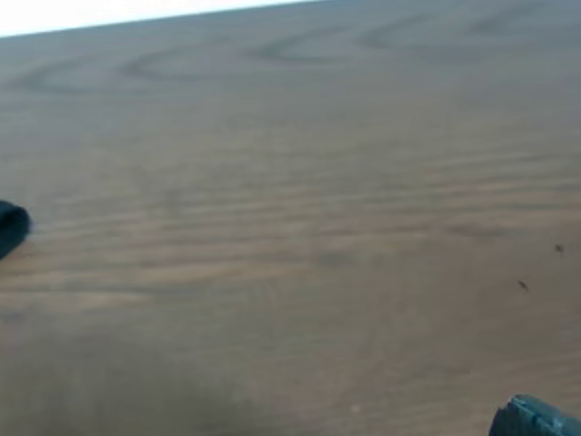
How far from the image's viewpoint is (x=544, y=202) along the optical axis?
1.224ft

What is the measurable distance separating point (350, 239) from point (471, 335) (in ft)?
0.26

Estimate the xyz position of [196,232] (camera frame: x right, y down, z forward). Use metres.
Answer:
(-0.053, 0.008, 0.336)

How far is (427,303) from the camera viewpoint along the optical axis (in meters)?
0.31

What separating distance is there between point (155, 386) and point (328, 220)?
0.460 feet

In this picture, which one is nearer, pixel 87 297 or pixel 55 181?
pixel 87 297

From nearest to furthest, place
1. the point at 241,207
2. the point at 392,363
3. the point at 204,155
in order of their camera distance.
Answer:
1. the point at 392,363
2. the point at 241,207
3. the point at 204,155

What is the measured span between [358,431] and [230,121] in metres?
0.24

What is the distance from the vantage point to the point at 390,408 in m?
0.26

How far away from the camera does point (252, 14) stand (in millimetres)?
575

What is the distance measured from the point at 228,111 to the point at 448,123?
152mm

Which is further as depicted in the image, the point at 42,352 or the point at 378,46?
the point at 378,46

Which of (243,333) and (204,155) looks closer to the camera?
(243,333)

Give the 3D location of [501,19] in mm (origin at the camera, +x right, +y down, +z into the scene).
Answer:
(187, -179, 580)

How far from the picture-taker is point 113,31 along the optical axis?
0.54m

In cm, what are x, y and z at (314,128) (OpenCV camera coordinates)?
(1.5, -6.1, 42.4)

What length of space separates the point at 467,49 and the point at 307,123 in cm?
18.2

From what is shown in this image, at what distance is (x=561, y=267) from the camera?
332 mm

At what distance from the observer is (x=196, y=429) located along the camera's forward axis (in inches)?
9.63

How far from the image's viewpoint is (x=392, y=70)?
1.624 ft

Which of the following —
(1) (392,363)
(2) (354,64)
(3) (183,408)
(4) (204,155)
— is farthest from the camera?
(2) (354,64)

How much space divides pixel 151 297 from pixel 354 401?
108 millimetres

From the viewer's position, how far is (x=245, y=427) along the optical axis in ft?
0.81
